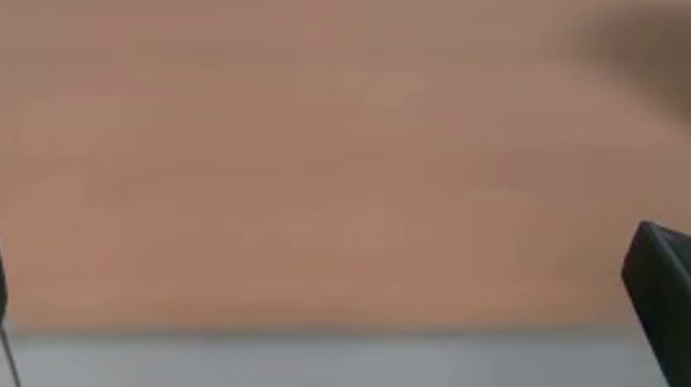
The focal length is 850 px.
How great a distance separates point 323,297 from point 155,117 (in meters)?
0.194

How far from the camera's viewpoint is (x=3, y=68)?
565 millimetres

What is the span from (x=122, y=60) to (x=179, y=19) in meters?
0.080

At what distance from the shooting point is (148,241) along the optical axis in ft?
1.346

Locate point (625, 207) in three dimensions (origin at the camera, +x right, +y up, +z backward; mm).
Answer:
(146, -9, -459)

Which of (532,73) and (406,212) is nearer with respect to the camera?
(406,212)

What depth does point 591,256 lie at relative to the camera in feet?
1.383

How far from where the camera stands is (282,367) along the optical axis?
392 mm

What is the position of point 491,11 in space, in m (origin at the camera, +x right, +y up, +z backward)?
(0.110, 0.138, -0.681)

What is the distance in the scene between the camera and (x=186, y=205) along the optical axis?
0.440 meters

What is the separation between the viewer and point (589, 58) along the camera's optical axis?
619mm

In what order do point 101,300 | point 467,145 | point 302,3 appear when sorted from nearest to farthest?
point 101,300
point 467,145
point 302,3

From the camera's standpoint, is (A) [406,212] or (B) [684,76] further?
(B) [684,76]

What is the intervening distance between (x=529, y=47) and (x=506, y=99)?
8.8 centimetres

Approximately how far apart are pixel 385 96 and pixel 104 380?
262 millimetres

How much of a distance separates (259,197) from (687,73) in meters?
0.327

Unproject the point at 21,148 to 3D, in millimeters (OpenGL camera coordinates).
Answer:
(-189, 27, -479)

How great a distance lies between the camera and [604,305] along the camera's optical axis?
1.296 ft

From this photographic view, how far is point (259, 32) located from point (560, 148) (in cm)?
24.3

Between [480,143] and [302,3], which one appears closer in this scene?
[480,143]

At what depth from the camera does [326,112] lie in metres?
0.532

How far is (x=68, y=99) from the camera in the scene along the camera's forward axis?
1.738ft

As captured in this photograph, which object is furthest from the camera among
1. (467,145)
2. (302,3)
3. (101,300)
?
(302,3)
